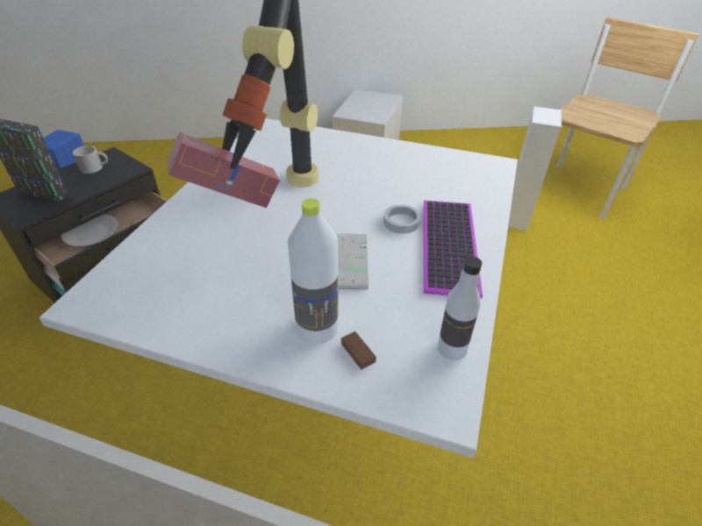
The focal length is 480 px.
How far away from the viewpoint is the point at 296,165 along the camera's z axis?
4.481ft

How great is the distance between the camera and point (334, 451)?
1.57m

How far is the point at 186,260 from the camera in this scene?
1144mm

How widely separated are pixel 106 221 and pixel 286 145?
3.158 ft

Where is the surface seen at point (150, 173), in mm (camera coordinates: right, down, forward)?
(-865, -388, 2062)

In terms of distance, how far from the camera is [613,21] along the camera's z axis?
7.871 ft

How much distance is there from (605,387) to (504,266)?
701mm

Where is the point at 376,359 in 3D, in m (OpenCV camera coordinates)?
(0.048, 0.187, 0.923)

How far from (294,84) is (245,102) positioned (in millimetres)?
277

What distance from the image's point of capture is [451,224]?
1.24 metres

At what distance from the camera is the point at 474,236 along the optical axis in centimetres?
120.6

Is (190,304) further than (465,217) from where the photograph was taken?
No

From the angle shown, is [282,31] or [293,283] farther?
[282,31]

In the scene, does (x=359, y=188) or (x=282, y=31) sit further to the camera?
(x=359, y=188)

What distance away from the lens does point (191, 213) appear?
4.226ft

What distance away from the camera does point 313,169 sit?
139.9 cm

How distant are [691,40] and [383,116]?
1516mm
